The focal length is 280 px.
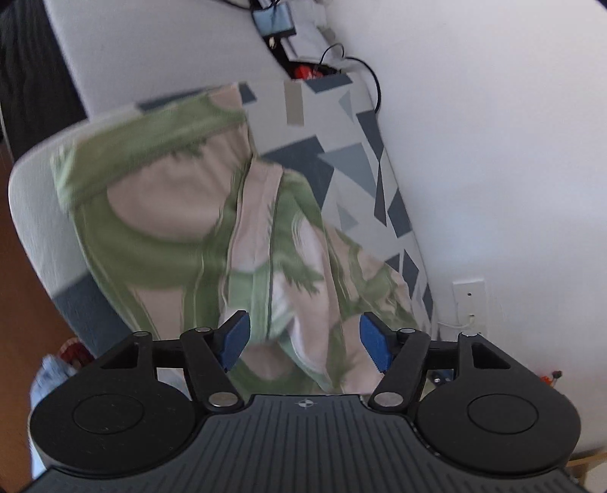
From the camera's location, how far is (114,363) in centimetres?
7.3

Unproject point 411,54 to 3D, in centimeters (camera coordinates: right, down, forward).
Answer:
(21.4, -39.2, 43.7)

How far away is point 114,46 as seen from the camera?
13.5cm

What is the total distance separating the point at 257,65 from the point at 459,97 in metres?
0.407

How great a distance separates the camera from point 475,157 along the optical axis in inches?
19.36

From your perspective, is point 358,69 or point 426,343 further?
point 358,69

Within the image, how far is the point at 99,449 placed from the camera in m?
0.034

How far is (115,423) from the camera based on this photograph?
1.69 inches

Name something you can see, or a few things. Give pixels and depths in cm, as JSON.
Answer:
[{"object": "white wall", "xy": [492, 151], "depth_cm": 46.4}, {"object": "white table", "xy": [170, 49], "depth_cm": 18.0}, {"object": "socket plate", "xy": [468, 299], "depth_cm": 68.7}]

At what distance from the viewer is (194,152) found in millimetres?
193

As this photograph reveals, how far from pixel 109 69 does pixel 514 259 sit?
2.606ft

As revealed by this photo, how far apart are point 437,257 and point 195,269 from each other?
627 millimetres

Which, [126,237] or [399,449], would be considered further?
[126,237]

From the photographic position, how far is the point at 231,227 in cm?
23.7

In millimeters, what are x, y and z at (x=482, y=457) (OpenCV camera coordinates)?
(35, 41, 36)

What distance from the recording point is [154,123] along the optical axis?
0.160 metres

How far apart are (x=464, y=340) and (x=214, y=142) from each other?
215 millimetres

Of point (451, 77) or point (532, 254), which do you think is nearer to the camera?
point (451, 77)
